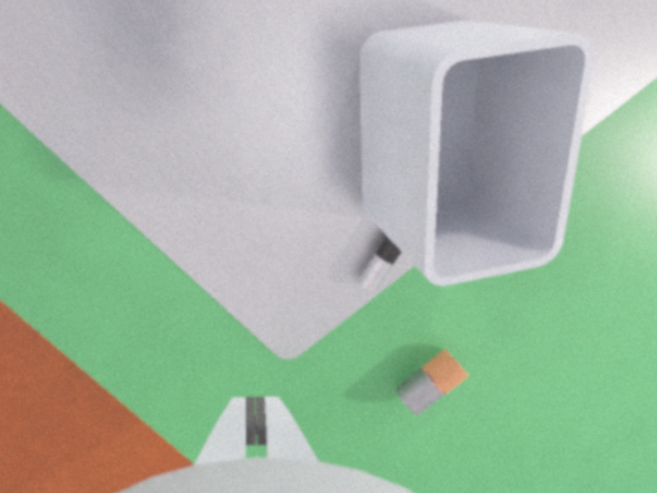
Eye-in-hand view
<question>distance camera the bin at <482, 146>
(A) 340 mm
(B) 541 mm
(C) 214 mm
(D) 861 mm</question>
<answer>(A) 340 mm</answer>
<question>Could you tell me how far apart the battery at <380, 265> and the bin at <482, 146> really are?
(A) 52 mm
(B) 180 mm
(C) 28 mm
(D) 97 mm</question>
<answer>(D) 97 mm</answer>
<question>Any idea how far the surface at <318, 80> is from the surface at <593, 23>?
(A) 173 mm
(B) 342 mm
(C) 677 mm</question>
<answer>(A) 173 mm</answer>
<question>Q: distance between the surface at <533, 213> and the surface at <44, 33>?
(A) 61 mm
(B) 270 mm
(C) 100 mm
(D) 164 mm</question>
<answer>(B) 270 mm</answer>
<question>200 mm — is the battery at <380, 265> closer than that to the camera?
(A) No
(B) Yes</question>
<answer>(A) No</answer>
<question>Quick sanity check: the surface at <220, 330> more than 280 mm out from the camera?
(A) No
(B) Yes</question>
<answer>(B) Yes</answer>
